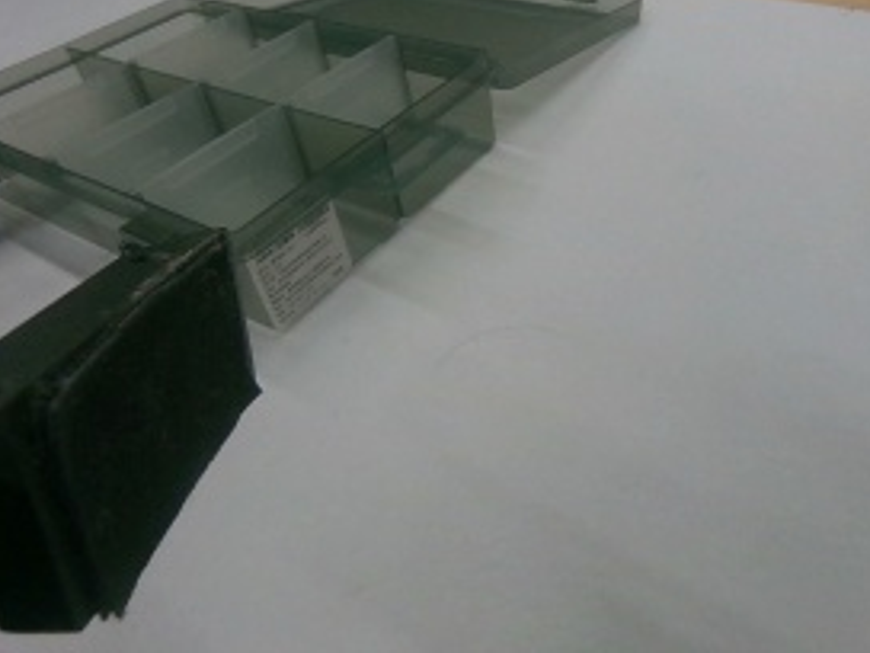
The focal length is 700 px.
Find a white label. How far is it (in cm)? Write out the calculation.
Position in the image: (302, 264)
Endpoints: (260, 297), (343, 237)
Size in the image = √((343 - 260)² + (297 - 237)²) = 102 px
Actual size ≈ 3.4 cm
Depth = focal length × actual size / size in the image = 700 × 3.4 / 102 = 23.3 cm
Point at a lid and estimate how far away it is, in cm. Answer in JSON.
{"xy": [532, 20], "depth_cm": 39.4}
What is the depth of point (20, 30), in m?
0.456
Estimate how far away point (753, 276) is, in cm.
22.7
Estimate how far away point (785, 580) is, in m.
0.154
